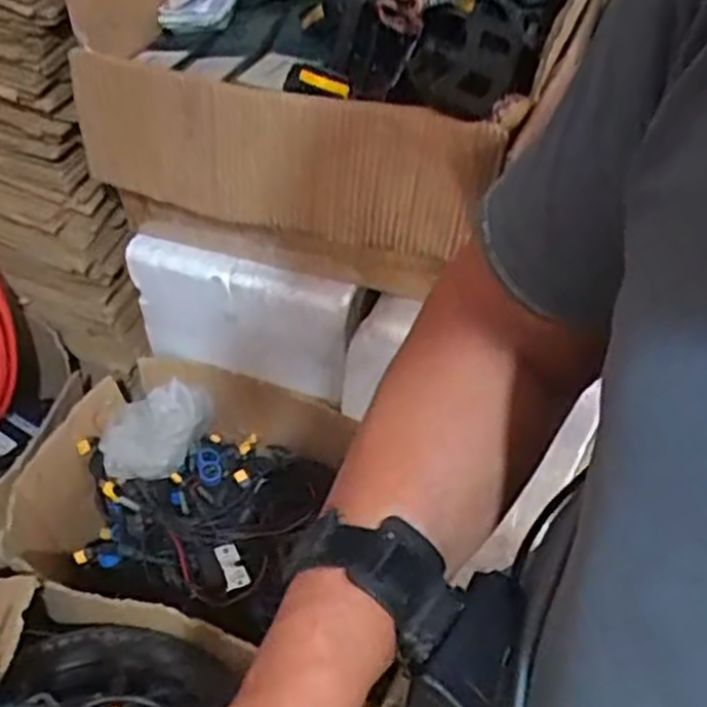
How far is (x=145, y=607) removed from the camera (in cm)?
85.2

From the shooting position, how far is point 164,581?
1014mm

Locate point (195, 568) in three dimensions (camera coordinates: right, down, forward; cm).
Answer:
(-20.6, 28.2, 101.8)

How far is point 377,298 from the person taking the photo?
3.008 ft

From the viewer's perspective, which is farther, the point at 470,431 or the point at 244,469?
the point at 244,469

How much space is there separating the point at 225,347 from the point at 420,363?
0.664 metres

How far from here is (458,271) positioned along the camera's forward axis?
0.376 m

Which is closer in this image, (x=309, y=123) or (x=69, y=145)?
(x=309, y=123)

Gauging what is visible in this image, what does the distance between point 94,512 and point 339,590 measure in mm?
844

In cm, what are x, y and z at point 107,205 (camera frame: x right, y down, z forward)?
(-30.0, -17.9, 96.2)

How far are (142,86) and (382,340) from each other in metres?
0.355

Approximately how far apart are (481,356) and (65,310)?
841mm

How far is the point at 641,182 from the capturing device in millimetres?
250

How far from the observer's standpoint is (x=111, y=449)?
1039 millimetres

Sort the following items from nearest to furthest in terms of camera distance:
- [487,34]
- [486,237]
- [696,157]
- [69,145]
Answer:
[696,157], [486,237], [487,34], [69,145]

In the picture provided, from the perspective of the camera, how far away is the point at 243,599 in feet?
3.229

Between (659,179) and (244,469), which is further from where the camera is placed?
(244,469)

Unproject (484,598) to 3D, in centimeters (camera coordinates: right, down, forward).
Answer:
(5.9, 11.1, 36.3)

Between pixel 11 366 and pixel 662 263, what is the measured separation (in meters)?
0.959

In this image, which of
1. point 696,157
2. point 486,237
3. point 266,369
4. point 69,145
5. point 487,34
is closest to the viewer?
point 696,157

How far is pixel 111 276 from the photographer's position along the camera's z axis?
3.336 feet

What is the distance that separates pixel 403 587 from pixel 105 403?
30.86 inches

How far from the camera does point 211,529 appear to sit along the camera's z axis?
3.395ft
